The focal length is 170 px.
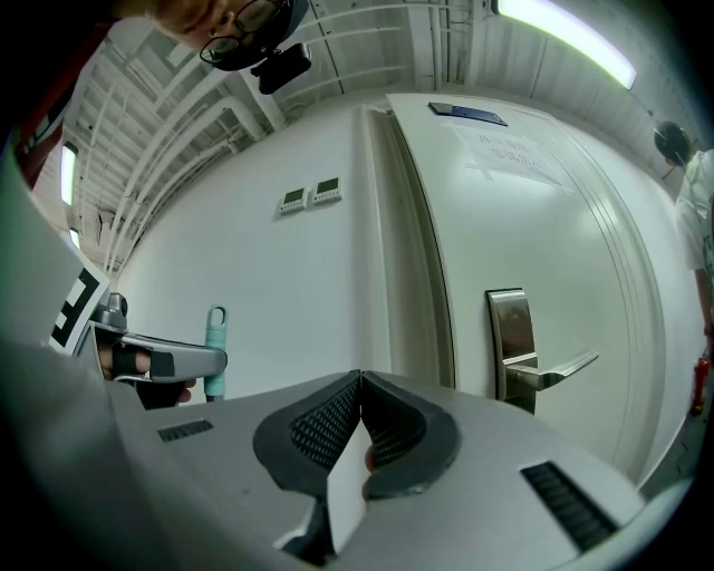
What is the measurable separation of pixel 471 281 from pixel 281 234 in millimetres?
475

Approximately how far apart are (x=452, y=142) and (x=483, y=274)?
390mm

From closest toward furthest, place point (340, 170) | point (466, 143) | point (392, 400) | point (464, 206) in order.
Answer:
point (392, 400) → point (464, 206) → point (466, 143) → point (340, 170)

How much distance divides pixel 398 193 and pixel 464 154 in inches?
8.03

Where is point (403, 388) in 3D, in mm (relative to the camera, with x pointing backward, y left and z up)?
(-77, -22, -53)

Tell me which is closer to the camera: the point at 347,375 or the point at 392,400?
the point at 392,400

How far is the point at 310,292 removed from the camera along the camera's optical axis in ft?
1.229

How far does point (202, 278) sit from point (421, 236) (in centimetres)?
75.4

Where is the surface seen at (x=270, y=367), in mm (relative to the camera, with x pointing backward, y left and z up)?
(-344, 210, -193)

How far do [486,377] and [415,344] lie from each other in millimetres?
128

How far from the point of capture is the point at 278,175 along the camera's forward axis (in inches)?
22.14

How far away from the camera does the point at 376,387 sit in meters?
0.084

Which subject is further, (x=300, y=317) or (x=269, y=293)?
(x=269, y=293)

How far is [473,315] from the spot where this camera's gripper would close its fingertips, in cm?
20.6

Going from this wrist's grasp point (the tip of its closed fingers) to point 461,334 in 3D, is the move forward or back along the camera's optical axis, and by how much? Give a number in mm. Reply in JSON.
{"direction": "forward", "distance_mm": 108}

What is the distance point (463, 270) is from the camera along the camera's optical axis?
240 mm

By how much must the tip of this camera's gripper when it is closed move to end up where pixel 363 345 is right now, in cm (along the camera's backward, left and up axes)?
(-20.9, -1.3, -6.3)

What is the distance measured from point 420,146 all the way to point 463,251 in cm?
31.0

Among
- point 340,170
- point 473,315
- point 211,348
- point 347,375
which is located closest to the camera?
point 347,375

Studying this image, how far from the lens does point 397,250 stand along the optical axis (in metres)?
0.339

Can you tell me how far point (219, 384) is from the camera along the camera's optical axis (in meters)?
0.130

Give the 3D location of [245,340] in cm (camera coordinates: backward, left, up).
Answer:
(-38.1, 29.9, -14.6)

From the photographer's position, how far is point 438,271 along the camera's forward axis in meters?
0.315

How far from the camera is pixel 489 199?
273 millimetres

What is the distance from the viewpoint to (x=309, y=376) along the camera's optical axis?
12.58 inches

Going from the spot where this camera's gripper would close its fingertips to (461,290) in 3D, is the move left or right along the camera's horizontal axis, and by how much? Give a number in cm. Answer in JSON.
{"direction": "right", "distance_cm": 15.9}

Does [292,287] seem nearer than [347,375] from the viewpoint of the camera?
No
